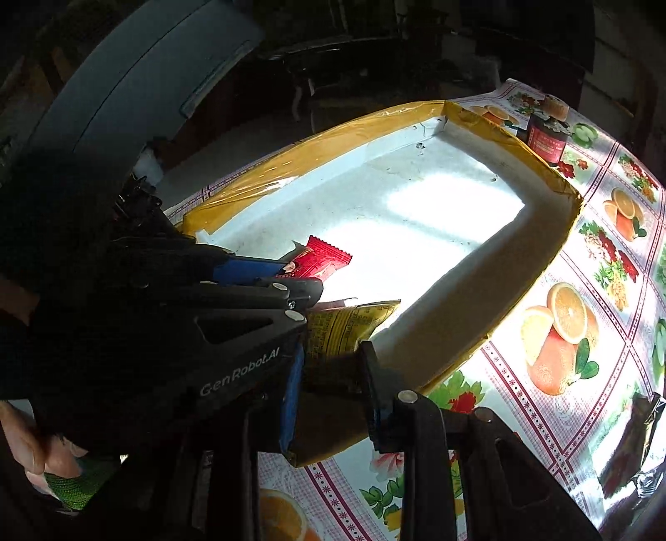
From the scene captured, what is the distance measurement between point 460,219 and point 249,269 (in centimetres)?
16.0

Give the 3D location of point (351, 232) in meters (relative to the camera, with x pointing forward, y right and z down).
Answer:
(0.189, 0.016, -0.037)

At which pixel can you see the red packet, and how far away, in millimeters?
(325, 262), 163 millimeters

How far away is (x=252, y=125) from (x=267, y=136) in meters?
0.452

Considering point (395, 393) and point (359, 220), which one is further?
point (359, 220)

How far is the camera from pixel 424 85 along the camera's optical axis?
3.993ft

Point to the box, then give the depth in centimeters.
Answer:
(291,167), 19.4 centimeters

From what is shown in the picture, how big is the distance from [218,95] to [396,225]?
2702 millimetres

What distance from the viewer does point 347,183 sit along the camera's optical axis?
217mm

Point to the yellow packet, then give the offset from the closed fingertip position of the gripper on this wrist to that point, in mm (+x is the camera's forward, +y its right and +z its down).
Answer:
(350,329), offset (-11, 8, -14)

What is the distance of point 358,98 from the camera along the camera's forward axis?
45.17 inches

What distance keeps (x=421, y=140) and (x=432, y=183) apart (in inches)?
2.96

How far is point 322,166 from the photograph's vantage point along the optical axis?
8.26 inches

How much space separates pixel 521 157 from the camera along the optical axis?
0.177 metres

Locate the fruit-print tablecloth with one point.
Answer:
(583,333)

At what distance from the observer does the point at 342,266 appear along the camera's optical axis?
17.0 centimetres

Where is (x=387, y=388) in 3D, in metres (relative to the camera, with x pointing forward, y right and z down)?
(0.082, 0.020, 0.037)

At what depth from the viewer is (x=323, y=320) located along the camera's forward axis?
0.407 ft

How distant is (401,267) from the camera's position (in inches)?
6.59

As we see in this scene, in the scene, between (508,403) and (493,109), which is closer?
(508,403)

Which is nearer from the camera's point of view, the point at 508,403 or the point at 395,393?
the point at 395,393
